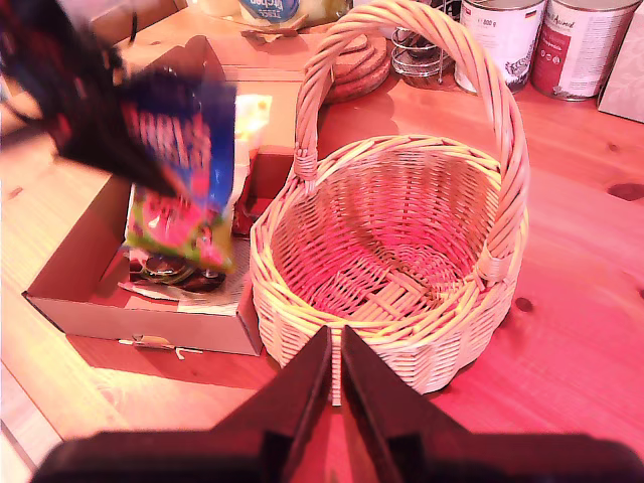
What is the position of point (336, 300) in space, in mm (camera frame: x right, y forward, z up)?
(7, 412, -51)

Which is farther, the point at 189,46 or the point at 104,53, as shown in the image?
the point at 189,46

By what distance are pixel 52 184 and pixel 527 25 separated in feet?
2.05

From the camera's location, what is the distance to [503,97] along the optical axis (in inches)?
8.34

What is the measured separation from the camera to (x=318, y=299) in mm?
410

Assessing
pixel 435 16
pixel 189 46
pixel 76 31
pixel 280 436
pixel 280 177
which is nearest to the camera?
pixel 280 436

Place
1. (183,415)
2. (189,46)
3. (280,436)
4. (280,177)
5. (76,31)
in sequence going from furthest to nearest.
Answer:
(189,46) → (280,177) → (183,415) → (76,31) → (280,436)

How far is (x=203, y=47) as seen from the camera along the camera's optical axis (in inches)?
24.87

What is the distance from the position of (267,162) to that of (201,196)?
0.468ft

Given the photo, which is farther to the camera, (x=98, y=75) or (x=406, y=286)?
(x=406, y=286)

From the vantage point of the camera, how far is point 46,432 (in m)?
0.38

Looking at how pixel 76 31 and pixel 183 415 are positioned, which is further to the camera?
pixel 183 415

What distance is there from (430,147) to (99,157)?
0.25m

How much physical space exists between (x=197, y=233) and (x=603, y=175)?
1.391ft

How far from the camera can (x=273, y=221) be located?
0.34m

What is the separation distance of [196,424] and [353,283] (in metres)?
0.18

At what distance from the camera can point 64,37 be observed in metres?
0.30

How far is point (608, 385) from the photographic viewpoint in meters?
0.35

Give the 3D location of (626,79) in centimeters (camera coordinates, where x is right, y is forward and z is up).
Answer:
(34.0, 52.1, 18.8)

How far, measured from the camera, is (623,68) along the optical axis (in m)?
0.52

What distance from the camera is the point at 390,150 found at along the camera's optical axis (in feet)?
1.23

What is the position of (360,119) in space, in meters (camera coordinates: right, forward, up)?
(0.043, 0.611, 0.167)

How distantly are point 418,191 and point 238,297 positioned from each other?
0.638ft
